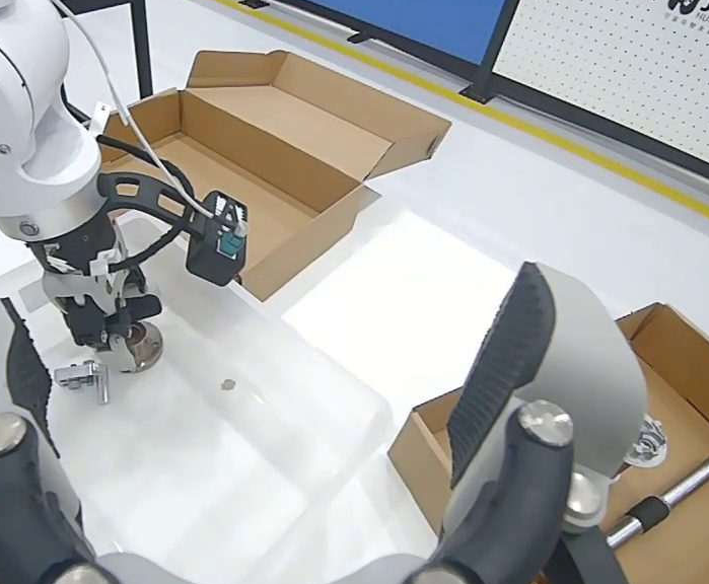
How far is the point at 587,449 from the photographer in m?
0.09

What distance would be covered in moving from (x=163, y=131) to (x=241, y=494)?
50.6 centimetres

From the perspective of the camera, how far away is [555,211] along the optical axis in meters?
1.63

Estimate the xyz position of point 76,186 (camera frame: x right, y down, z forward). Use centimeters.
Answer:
(-16.1, -5.9, 25.6)

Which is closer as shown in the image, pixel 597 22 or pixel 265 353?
pixel 265 353

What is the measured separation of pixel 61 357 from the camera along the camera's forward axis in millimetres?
397

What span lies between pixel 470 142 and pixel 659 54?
26.10 inches

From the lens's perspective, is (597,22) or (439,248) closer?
(439,248)

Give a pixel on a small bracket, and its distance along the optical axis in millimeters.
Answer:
[84,380], 386 millimeters

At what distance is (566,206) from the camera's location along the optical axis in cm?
166.3

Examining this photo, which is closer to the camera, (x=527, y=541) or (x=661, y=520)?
(x=527, y=541)

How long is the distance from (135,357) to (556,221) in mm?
1480

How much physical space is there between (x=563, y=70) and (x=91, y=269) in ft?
6.35

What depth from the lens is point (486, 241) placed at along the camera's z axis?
149.2 cm

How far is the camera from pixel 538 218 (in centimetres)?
160.2

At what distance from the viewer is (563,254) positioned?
1.51 metres

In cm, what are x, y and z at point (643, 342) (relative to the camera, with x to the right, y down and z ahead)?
(29.7, 5.2, 55.0)

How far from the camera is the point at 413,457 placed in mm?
382
